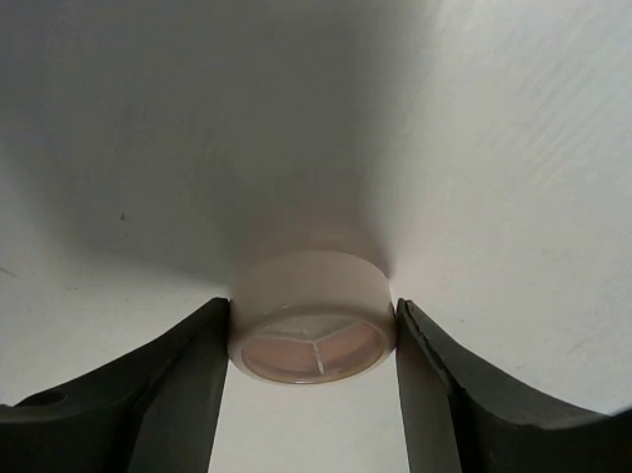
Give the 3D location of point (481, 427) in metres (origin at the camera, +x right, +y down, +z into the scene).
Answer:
(0.022, 0.025, 0.063)

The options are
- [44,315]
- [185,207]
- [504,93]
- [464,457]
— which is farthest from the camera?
[44,315]

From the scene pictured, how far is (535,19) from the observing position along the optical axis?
104mm

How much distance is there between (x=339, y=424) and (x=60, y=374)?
125 millimetres

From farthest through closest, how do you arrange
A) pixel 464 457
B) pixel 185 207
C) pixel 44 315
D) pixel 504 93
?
1. pixel 44 315
2. pixel 185 207
3. pixel 504 93
4. pixel 464 457

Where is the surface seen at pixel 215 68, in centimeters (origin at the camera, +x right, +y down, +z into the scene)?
(-2.2, -3.7, 11.1)

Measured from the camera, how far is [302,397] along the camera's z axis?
214mm

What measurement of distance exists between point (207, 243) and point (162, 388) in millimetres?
65

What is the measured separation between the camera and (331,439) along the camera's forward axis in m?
0.245

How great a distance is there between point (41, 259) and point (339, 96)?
0.340 feet

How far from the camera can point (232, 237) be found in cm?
14.6

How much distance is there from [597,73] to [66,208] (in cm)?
14.0

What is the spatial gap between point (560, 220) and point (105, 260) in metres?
0.138

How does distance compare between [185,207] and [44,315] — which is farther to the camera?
[44,315]

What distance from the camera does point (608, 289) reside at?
0.549 feet

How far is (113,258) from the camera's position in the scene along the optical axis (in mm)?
151

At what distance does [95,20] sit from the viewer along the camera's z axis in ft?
0.339

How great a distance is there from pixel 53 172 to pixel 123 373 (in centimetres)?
6.7

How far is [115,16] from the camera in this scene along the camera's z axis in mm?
103

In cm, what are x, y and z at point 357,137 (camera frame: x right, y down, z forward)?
(1.0, -2.5, 12.3)

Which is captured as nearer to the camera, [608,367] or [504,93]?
[504,93]

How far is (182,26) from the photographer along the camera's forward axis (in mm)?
104

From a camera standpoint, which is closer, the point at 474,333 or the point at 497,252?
the point at 497,252
